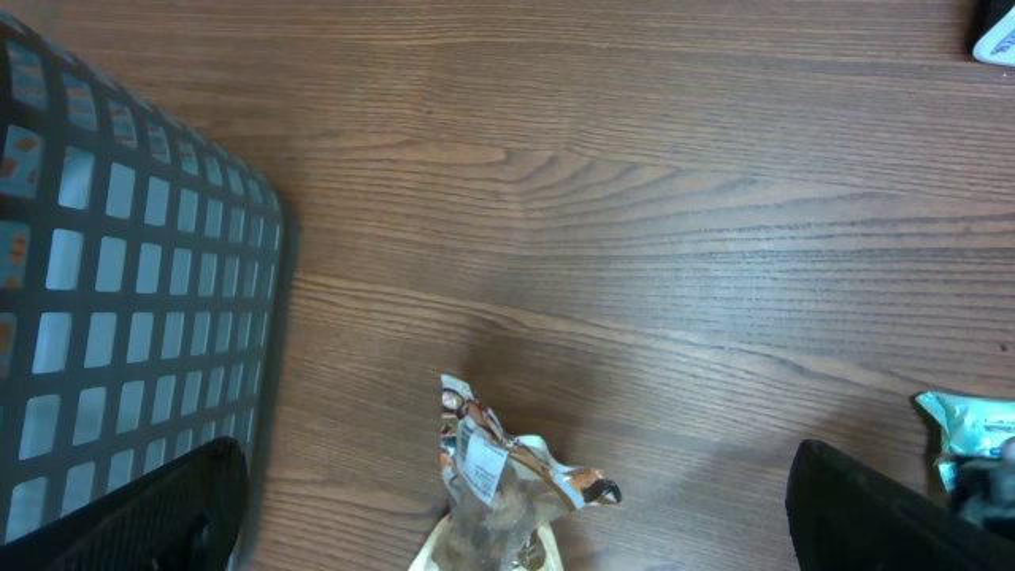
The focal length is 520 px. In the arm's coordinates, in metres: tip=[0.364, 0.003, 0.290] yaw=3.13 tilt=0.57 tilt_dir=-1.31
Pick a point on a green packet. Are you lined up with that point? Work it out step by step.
Green packet: pixel (974, 419)
Spot straight below the gripper: (573, 367)
Error right in the image ≈ 0.260 m
Error up in the image ≈ -0.027 m
Image right, in the arm's axes = (cos(yaw), sin(yaw)) = (cos(3.13), sin(3.13)) = (-1.000, 0.012)
Image up, in the arm's axes = (-sin(yaw), cos(yaw)) = (-0.012, -1.000)
Move = error right × image right + error up × image up = 0.260 × (-1.000, 0.012) + (-0.027) × (-0.012, -1.000) = (-0.260, 0.030) m
New position = tip + move = (0.364, 0.003) + (-0.260, 0.030) = (0.104, 0.033) m
Distance to move = √((-0.260)² + 0.030²) = 0.262 m
Lined up (within 0.02 m)? 0.262 ≥ 0.02, so no
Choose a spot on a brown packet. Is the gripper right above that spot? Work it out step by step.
Brown packet: pixel (513, 489)
Spot straight below the gripper: (573, 367)
Error right in the image ≈ -0.032 m
Error up in the image ≈ -0.067 m
Image right, in the arm's axes = (cos(yaw), sin(yaw)) = (cos(3.13), sin(3.13)) = (-1.000, 0.012)
Image up, in the arm's axes = (-sin(yaw), cos(yaw)) = (-0.012, -1.000)
Move = error right × image right + error up × image up = -0.032 × (-1.000, 0.012) + (-0.067) × (-0.012, -1.000) = (0.033, 0.067) m
New position = tip + move = (0.364, 0.003) + (0.033, 0.067) = (0.397, 0.070) m
Distance to move = √(0.033² + 0.067²) = 0.075 m
Lined up (within 0.02 m)? 0.075 ≥ 0.02, so no
